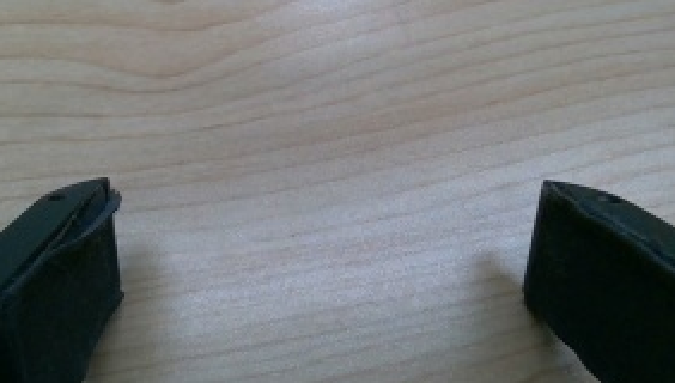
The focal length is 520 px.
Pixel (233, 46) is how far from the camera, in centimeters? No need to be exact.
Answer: 13cm
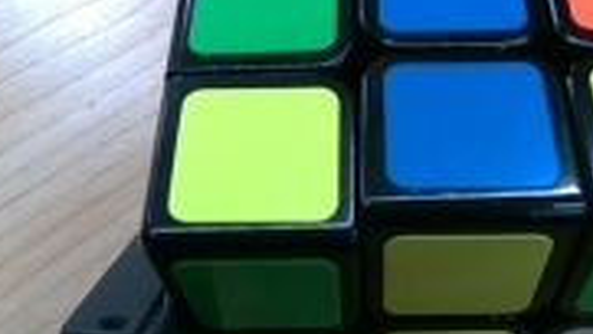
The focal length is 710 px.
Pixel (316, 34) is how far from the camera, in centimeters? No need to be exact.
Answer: 7cm
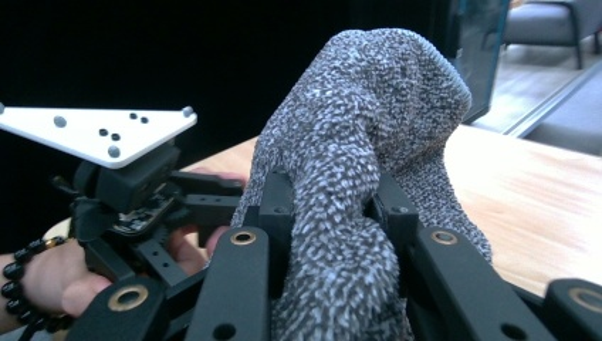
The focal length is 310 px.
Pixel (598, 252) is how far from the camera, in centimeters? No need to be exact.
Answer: 28cm
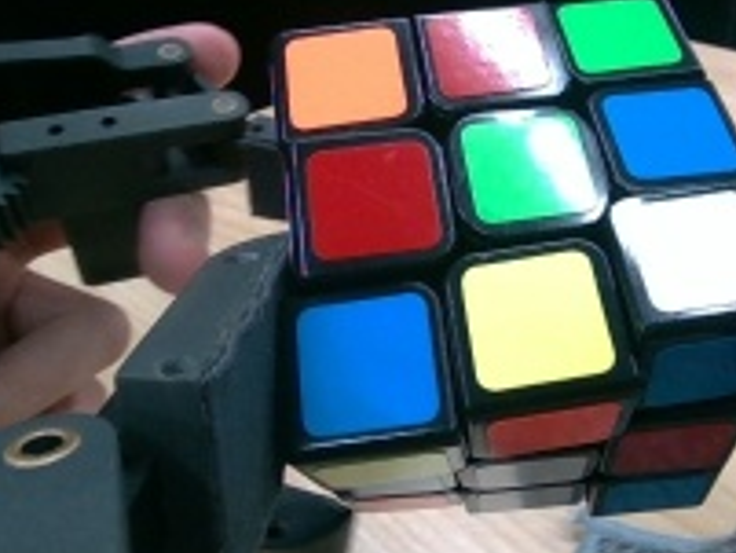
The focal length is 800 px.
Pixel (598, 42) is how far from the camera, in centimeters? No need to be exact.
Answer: 11cm
